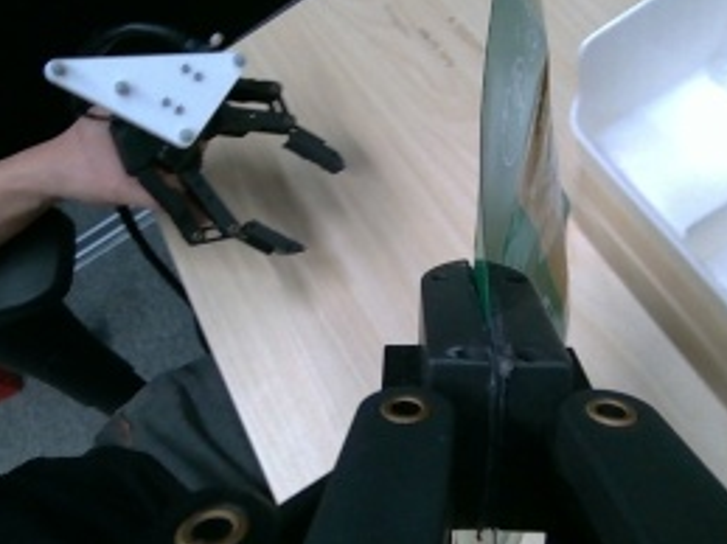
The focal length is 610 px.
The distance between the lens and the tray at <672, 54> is 36.5 cm.
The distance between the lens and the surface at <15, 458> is 125.9 cm.
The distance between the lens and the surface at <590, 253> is 37.5 cm.
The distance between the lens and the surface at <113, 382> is 61.3 cm.
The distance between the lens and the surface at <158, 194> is 37.8 cm.
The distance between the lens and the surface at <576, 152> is 40.3 cm.
